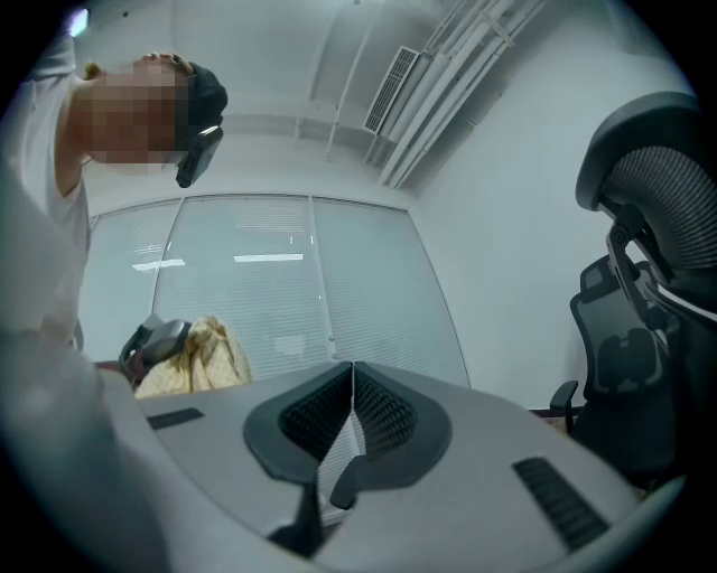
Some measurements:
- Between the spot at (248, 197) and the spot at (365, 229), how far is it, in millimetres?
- 1058 mm.
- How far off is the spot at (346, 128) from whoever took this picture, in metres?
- 1.799 m.
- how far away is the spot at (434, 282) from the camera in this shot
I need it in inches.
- 59.4 in.
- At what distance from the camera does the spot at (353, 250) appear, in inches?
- 52.0 in.
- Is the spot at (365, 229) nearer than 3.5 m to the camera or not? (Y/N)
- Y.
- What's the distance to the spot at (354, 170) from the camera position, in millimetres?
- 1832 mm.
